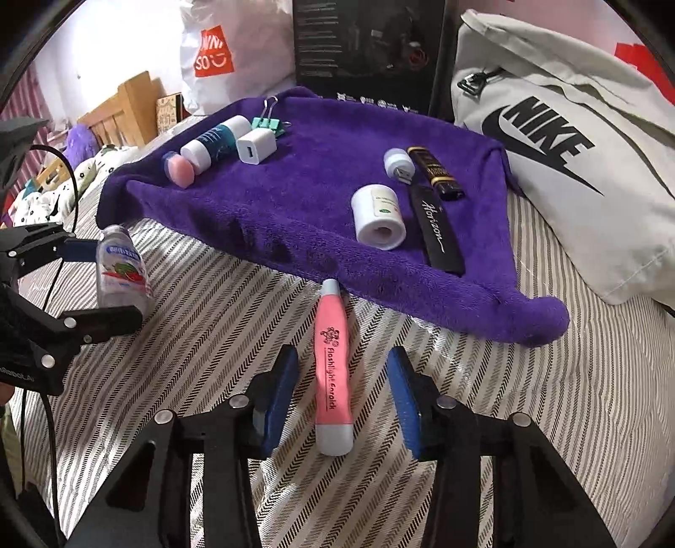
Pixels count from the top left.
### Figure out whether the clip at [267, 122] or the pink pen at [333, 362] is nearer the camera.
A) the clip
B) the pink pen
B)

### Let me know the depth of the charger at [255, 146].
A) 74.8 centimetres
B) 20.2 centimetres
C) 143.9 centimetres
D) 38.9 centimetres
B)

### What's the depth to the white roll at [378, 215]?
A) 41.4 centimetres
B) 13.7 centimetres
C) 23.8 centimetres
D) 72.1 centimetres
B)

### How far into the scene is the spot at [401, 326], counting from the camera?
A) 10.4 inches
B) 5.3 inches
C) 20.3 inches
B)

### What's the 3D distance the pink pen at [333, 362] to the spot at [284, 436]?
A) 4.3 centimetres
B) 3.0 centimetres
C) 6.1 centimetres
A)

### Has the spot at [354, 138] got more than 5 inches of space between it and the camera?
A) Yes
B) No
A)

